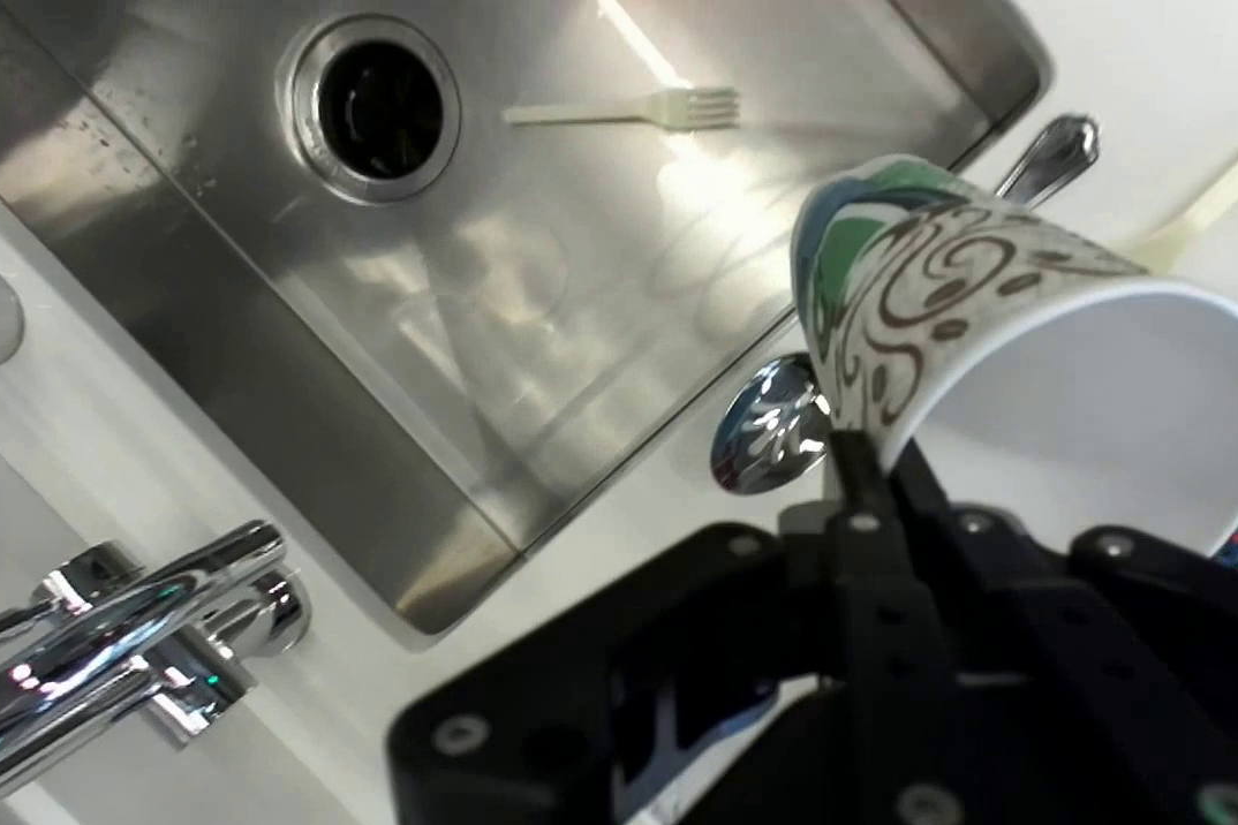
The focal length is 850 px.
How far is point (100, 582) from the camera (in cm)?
37.0
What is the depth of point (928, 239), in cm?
17.7
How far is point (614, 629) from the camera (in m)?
0.102
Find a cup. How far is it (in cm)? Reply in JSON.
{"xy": [1082, 381], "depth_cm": 20.1}
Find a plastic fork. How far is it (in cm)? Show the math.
Position in the image: (684, 107)
Edge pixels: (503, 114), (738, 107)
Span in pixels = sqrt((738 - 503)**2 + (114 - 107)**2) = 235 px
True span ~ 15.4 cm
Distance from the camera = focal length * true span / span in pixels = 850 * 15.4 / 235 = 55.7 cm
